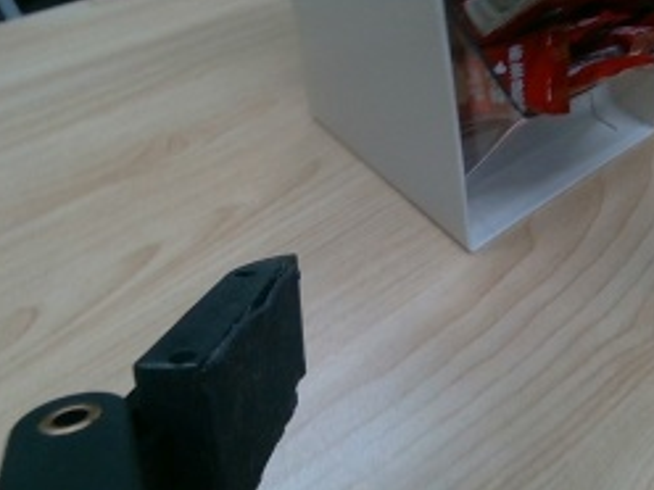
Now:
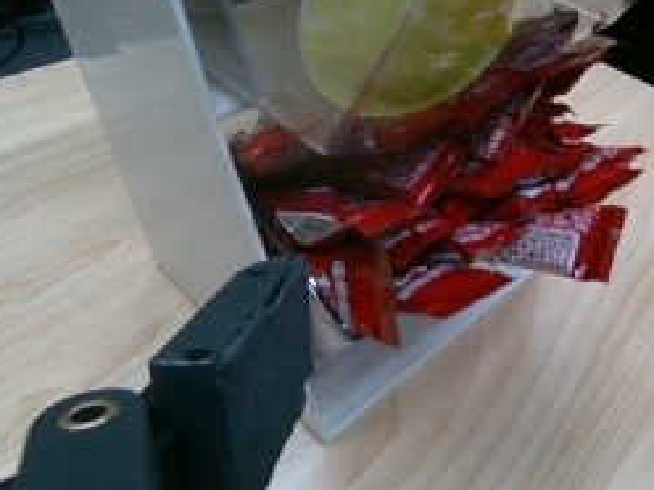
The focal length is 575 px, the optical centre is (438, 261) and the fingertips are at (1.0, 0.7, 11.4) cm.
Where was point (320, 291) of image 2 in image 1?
[496, 77]
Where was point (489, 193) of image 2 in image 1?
out of view
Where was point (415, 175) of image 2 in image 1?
out of view
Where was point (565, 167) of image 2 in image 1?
out of view
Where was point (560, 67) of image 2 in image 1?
out of view
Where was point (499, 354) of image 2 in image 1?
[622, 196]
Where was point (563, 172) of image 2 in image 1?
out of view
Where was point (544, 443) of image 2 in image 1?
out of view
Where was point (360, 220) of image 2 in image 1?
out of view
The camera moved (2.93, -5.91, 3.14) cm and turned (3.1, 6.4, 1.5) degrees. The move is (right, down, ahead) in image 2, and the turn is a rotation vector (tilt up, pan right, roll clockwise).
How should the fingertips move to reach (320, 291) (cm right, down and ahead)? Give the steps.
In image 1: (496, 77)
Lens distortion: small
With the camera's turn undone = (496, 77) rotated by (-3.1, -6.4, -1.5) degrees = (427, 111)
Parallax in y = 111 - 291 = -180 px
Pixels from centre = 111 - 261 = -150 px
Depth = (focal length × move down - pixels from centre × move ahead) / parallax = (575 × (-5.91) - (-150) × 3.14) / (-180) = (-3398.25 - (-471)) / (-180) = -2927.25 / (-180) = 16.3 cm
Right of the camera = (x - centre x) × depth / focal length = (320 - 438) × 16.3 / 575 = -3.3 cm
Down from the camera = (y - centre y) × depth / focal length = (291 - 261) × 16.3 / 575 = 0.9 cm
Offset = (right, down, depth) - fingertips = (-3.3, 0.9, 16.3) - (1.0, 0.7, 11.4) = (-4.3, 0.2, 4.9) cm
Between the fingers? no
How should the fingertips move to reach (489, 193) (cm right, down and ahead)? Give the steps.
In image 1: out of view, so can't triangulate
Depth ≈ 16.5 cm
Right of the camera = (x - centre x) × depth / focal length = (489 - 438) × 16.5 / 575 = 1.5 cm
Down from the camera = (y - centre y) × depth / focal length = (193 - 261) × 16.5 / 575 = -2.0 cm
Offset = (right, down, depth) - fingertips = (1.5, -2.0, 16.5) - (1.0, 0.7, 11.4) = (0.5, -2.7, 5.1) cm
Between the fingers? no
